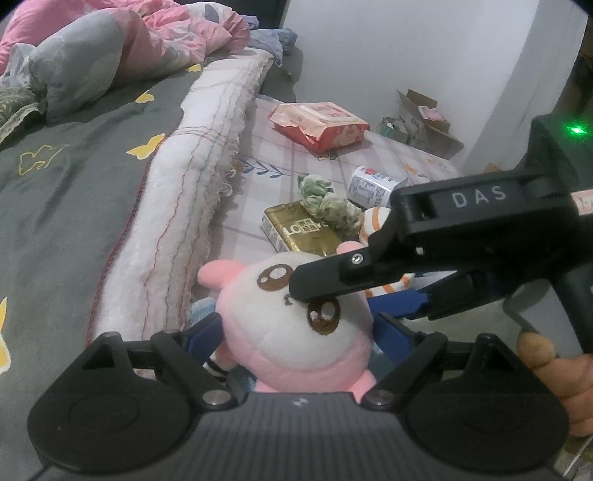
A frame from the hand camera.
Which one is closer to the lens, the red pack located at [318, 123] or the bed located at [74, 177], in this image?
the bed
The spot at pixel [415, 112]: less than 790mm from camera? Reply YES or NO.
NO
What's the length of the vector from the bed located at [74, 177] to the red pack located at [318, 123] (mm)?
approx. 357mm
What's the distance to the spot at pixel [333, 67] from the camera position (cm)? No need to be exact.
approx. 158cm
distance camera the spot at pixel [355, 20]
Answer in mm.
approx. 1315mm
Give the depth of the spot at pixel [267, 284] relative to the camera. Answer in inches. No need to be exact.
approx. 5in
